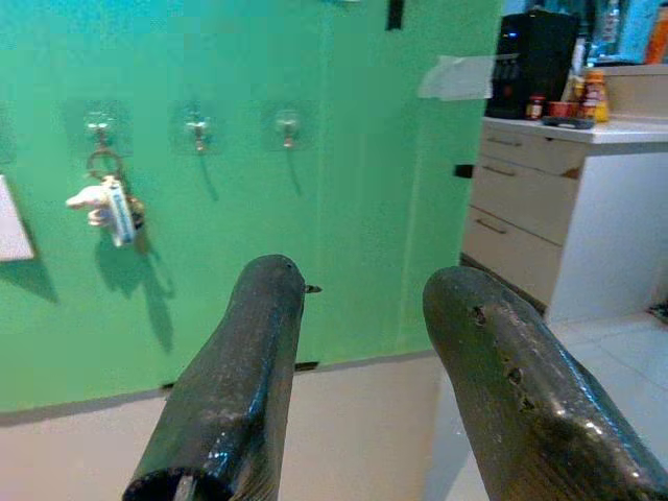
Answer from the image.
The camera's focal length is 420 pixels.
For this photo, is the point at (380, 56) or the point at (42, 108) closer to the camera?

The point at (42, 108), it seems.

the point at (67, 429) further than 70 centimeters from cam
Reply YES or NO.

NO

Which is at less depth: the point at (97, 195) or the point at (508, 484)?

That would be the point at (508, 484).

So how far is the point at (67, 429) from the point at (97, 195)? No need to be exact.

Approximately 28 centimeters.

